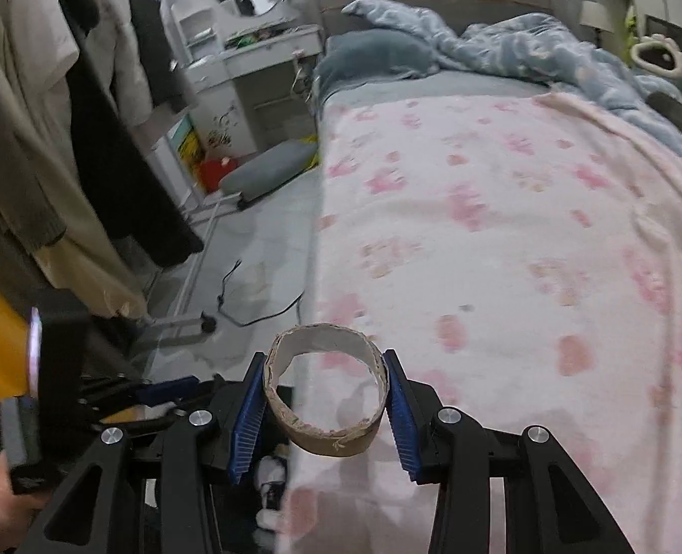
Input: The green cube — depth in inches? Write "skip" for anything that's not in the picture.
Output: skip
Input: Does the white dresser sit beyond the 20 in mark from the camera? Write 1 for yes and 0 for no. Write "skip" for anything that's not in the picture.
Output: 1
Input: Depth-wise, which is further back, the spot at pixel (x=522, y=368) or the grey cushion at (x=270, y=172)? Write "skip" for anything that's not in the picture.
Output: grey cushion at (x=270, y=172)
Input: What distance separates the spot at pixel (x=60, y=332) from the camera in inches?
Output: 3.8
Input: Guess how far the spot at pixel (x=507, y=177) is from the lens. Measure in inches.
Output: 11.9
